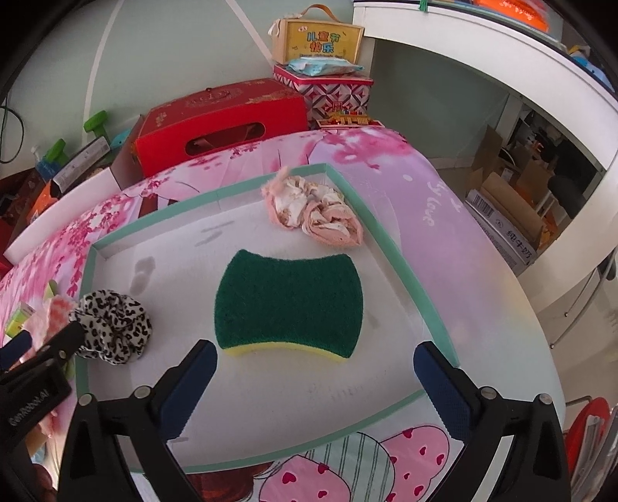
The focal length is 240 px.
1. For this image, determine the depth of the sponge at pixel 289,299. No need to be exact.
15 cm
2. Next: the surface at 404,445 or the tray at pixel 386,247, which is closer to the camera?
the surface at 404,445
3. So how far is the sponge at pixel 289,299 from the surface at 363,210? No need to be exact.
11 cm
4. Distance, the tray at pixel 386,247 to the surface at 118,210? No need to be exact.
35 cm
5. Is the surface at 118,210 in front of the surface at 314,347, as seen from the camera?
no
